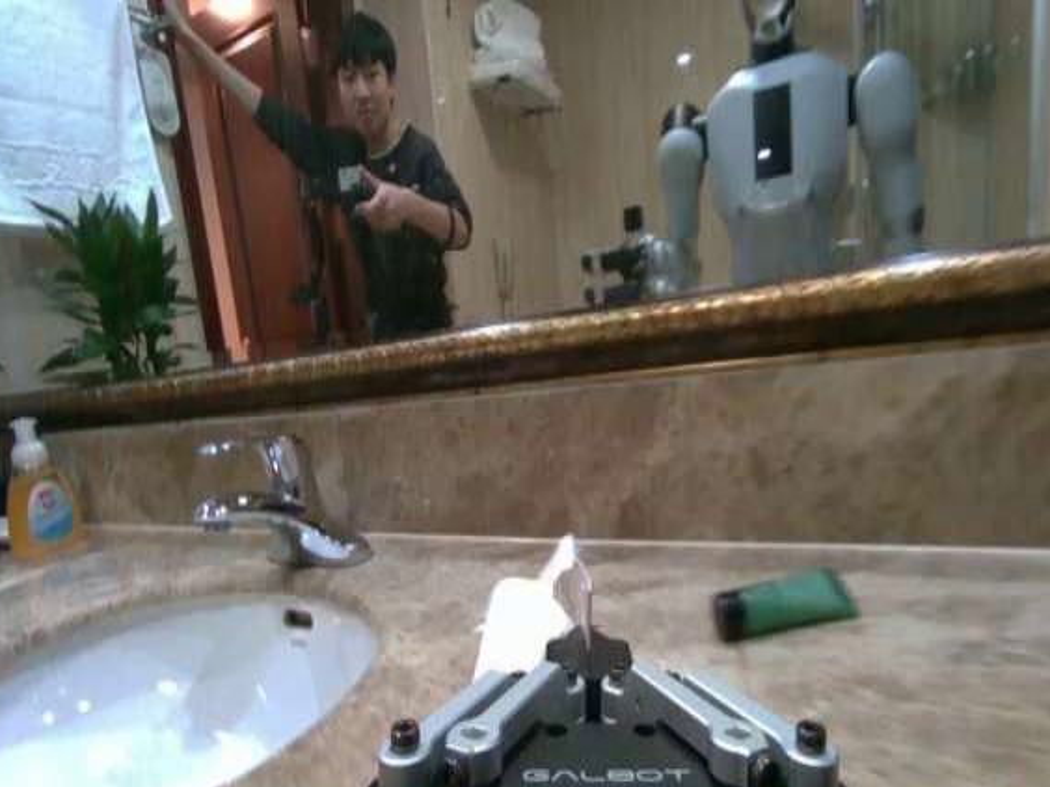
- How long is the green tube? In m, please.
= 0.095
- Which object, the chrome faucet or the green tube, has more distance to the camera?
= chrome faucet
